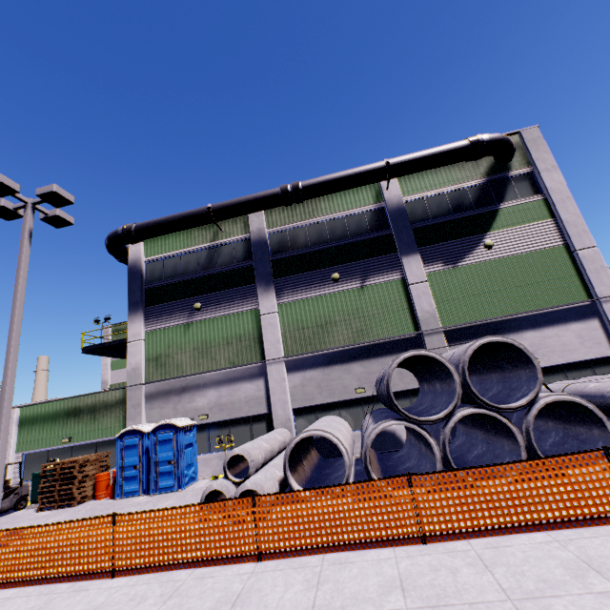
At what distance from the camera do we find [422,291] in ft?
50.9

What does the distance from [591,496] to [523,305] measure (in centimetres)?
1170

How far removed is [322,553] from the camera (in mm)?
5582

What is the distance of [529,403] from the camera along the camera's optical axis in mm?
8109

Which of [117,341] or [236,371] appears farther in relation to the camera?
[117,341]

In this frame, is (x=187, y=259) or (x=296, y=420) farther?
(x=187, y=259)

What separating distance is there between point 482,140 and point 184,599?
20.0 meters

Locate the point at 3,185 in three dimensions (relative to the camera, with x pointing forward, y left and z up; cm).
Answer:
(850, 841, 333)

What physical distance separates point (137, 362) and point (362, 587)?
16.3 meters

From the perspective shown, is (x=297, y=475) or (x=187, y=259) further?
(x=187, y=259)

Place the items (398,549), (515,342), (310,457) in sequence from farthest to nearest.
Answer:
(310,457)
(515,342)
(398,549)

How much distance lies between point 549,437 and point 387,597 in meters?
8.88

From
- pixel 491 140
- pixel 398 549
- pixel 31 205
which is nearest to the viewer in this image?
pixel 398 549

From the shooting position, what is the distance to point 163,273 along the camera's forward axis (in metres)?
18.8

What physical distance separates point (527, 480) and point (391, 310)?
10.8m

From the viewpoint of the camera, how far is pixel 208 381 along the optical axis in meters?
16.3

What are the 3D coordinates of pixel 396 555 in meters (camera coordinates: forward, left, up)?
(5.13, -1.55, -4.21)

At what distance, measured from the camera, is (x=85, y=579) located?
6105 millimetres

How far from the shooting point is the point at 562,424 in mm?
9305

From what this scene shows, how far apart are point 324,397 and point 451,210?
1219 cm

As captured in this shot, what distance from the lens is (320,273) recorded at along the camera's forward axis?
16922 millimetres

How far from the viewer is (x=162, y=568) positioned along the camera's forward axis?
6.07m

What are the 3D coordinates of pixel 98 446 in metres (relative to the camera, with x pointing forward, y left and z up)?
(16.55, 11.19, -7.68)
